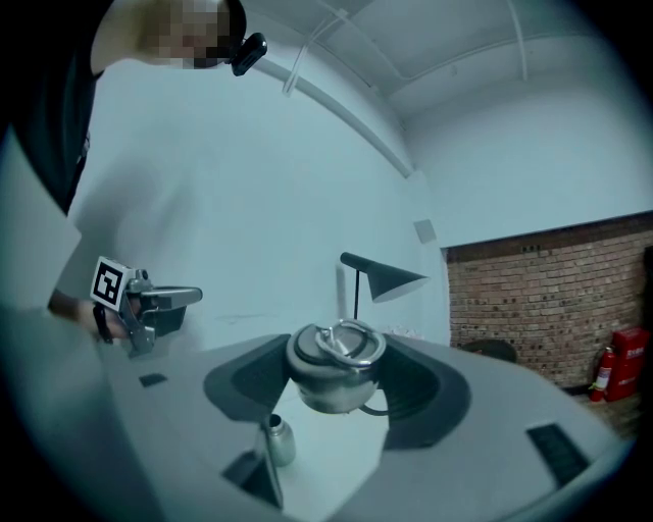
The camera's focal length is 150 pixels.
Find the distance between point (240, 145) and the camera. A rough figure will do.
401 millimetres
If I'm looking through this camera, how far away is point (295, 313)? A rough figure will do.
463 millimetres
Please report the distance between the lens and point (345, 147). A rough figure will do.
785 millimetres
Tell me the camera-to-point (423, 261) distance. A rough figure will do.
1348 millimetres
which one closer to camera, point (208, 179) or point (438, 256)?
Point (208, 179)
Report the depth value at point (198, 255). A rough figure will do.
311 millimetres
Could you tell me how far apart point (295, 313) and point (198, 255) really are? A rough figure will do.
319 millimetres
